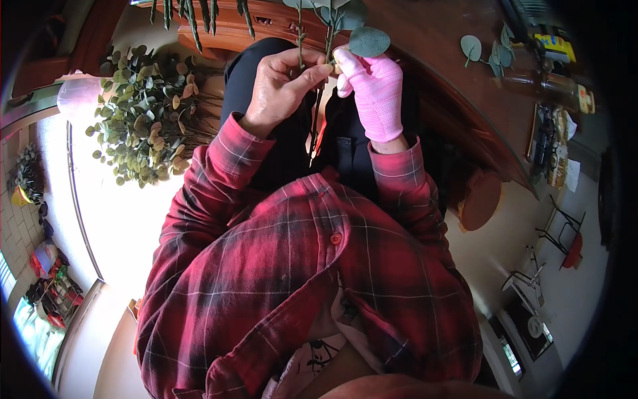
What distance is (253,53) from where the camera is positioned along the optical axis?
0.230 meters

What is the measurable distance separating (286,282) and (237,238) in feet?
0.230

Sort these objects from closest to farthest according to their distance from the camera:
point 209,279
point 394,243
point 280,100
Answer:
1. point 209,279
2. point 394,243
3. point 280,100

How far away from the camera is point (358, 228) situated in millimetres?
200

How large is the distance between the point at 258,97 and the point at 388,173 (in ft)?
0.634

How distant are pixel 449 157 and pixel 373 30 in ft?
2.033

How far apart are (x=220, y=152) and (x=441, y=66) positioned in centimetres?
34.0

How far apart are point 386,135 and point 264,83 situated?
0.157m

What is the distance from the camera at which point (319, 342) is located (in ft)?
0.409

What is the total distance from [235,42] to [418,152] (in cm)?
44.2

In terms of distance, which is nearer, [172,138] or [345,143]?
[345,143]

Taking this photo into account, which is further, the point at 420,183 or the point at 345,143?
the point at 345,143

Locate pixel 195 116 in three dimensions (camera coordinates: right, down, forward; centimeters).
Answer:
(-39.4, -30.1, 63.2)

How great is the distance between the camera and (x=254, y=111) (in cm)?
22.2

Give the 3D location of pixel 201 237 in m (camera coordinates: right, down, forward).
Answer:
(-0.131, 0.050, 0.238)

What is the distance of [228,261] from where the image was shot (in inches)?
6.74

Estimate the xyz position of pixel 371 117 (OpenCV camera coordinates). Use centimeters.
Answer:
(8.0, -9.4, 21.4)

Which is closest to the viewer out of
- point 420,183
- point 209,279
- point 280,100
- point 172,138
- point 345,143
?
point 209,279

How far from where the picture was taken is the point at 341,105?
0.964ft

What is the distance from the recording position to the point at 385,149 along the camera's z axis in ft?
0.800

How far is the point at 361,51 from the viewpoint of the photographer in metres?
0.177

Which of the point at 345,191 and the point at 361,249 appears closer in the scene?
the point at 361,249

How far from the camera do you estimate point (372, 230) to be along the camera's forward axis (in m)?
0.195
